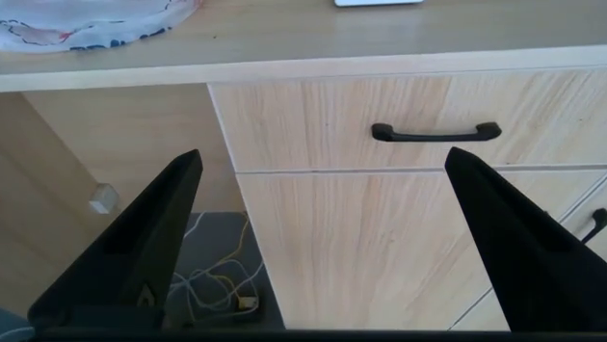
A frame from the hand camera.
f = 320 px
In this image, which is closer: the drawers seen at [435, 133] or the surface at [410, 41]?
the surface at [410, 41]

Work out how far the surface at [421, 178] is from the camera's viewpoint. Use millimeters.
approximately 411 millimeters

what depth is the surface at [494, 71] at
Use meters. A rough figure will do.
approximately 0.29 meters

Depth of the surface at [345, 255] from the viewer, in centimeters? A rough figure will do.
approximately 55 centimeters

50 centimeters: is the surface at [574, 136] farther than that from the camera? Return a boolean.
false

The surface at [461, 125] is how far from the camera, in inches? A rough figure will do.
approximately 13 inches

